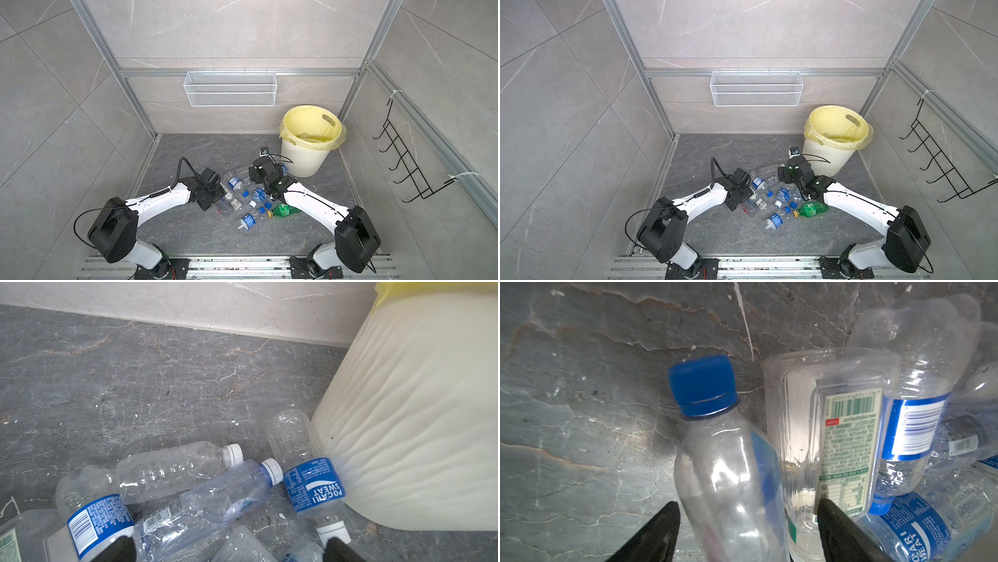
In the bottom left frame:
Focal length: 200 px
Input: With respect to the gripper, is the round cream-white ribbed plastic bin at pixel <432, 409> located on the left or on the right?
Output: In this image, the round cream-white ribbed plastic bin at pixel <432, 409> sits on the gripper's right.
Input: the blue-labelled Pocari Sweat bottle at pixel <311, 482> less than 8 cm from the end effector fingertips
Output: no
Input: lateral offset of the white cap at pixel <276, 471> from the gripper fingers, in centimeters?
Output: Taken left-right from the claw, the white cap at pixel <276, 471> is located 6.1 cm to the right.
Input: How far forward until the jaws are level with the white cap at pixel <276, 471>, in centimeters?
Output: Along where the gripper points, the separation between its tips and the white cap at pixel <276, 471> is 14.0 cm.
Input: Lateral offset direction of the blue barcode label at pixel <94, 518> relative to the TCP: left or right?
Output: With respect to the fingers, the blue barcode label at pixel <94, 518> is located on the left.
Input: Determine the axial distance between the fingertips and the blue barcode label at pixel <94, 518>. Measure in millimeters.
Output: The axial distance from the jaws to the blue barcode label at pixel <94, 518> is 86 mm.
